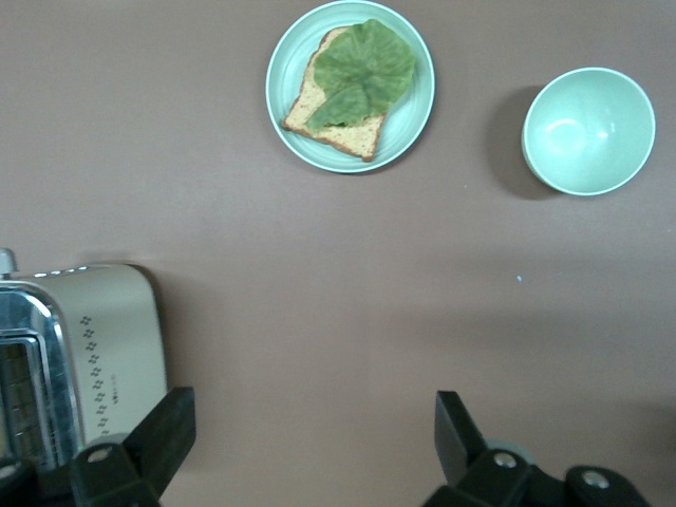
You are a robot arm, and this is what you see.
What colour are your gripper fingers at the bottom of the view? Black.
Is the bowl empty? Yes, there is nothing in the bowl.
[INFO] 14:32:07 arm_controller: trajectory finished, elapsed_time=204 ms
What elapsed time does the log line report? 204 ms
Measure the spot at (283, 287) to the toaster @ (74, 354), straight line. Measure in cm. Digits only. 23.7
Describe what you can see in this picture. A plate holding a slice of bread topped with a green leaf sits on a greyish-brown surface near a light green bowl, with a toaster at the left and black gripper parts along the bottom edge.
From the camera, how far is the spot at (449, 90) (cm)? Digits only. 49.4
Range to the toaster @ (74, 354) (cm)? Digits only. 38.4
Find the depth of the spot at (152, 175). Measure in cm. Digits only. 53.3
